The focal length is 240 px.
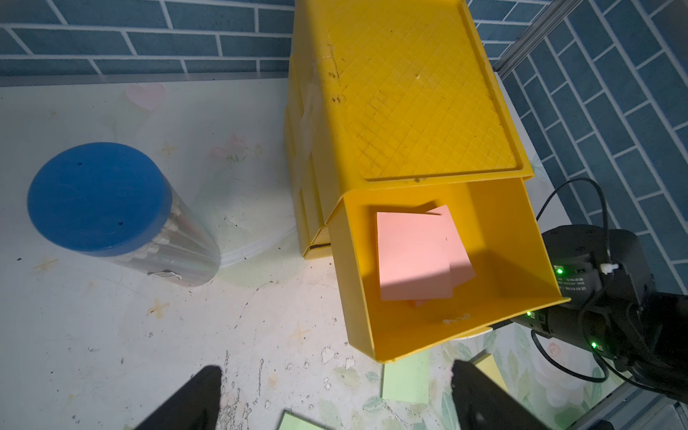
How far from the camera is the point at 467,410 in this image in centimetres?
8.1

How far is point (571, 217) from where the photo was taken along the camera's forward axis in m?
0.603

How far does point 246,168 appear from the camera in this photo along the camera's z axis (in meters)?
0.389

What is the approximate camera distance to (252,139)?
15.97 inches

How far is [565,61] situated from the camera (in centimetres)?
55.6

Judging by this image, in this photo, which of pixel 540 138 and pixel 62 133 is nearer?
pixel 62 133

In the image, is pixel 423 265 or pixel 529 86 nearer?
pixel 423 265

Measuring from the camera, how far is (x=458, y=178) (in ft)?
0.633

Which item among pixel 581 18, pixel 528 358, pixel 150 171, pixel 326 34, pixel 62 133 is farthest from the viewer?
pixel 581 18

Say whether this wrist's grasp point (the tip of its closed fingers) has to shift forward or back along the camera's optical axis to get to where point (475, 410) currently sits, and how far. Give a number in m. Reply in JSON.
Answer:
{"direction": "back", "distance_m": 0.019}

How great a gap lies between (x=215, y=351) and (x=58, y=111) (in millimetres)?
383

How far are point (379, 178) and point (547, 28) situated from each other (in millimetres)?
719

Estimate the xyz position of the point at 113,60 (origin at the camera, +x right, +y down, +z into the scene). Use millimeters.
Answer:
(-346, -248, 374)

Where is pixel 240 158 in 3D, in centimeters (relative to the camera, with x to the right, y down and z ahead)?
(-15.5, -10.9, 39.1)

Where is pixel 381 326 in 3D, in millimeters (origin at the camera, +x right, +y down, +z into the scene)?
(39, 80, 213)

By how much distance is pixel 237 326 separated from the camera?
1.064 feet

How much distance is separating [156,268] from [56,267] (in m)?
0.210

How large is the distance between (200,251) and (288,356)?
179 millimetres

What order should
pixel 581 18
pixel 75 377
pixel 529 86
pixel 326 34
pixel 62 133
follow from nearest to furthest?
pixel 326 34, pixel 75 377, pixel 62 133, pixel 581 18, pixel 529 86

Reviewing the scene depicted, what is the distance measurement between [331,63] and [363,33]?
0.184ft

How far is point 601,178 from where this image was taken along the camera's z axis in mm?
538

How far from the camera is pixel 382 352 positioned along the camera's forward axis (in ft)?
0.552

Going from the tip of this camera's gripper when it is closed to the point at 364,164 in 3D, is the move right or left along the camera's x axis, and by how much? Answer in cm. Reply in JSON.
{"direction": "right", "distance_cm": 2.0}

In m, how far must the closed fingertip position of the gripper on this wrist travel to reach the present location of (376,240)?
0.142

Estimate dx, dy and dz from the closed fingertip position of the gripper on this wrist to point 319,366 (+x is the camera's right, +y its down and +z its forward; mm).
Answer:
(-23, 127, 243)

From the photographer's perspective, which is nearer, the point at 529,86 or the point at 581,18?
the point at 581,18

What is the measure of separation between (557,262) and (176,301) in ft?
1.401
